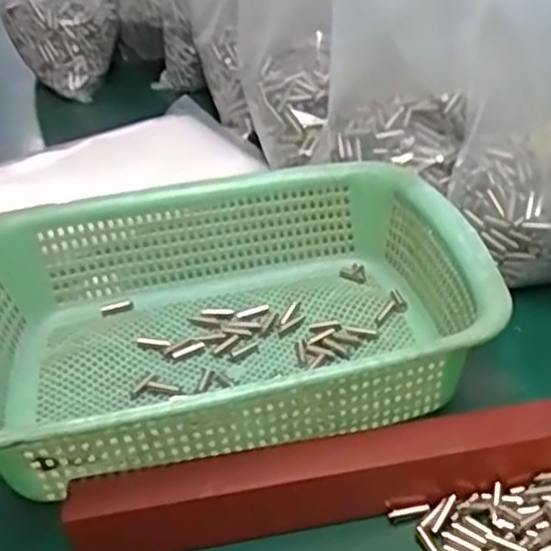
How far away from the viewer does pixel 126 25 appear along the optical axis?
900mm

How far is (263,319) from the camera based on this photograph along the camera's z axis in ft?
1.66

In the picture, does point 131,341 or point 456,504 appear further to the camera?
point 131,341

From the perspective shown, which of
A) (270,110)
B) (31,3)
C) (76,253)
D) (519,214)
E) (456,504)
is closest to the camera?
(456,504)

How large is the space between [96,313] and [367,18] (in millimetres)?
272

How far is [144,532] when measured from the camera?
351mm

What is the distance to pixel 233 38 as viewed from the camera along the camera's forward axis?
29.28 inches

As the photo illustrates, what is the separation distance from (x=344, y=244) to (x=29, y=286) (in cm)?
21.1

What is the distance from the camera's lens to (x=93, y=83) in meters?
0.90

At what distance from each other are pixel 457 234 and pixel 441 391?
0.09 meters

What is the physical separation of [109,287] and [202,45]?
35.1 centimetres

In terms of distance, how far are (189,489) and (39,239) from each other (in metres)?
0.22

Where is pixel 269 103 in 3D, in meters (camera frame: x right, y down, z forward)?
(-0.001, -0.148, 0.663)

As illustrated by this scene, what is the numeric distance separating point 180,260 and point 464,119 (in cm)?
22.9

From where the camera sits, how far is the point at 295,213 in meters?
0.53

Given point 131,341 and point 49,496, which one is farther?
point 131,341

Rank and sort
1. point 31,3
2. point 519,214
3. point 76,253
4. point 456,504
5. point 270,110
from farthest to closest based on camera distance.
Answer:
point 31,3 > point 270,110 > point 76,253 > point 519,214 > point 456,504

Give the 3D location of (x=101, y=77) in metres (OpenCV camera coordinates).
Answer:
(-0.192, -0.224, 0.914)

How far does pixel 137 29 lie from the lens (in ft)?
2.96

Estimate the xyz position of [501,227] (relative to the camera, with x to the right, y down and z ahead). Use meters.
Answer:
(0.150, -0.032, 0.470)

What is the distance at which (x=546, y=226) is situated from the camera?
0.45m

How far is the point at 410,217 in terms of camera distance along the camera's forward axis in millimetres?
495
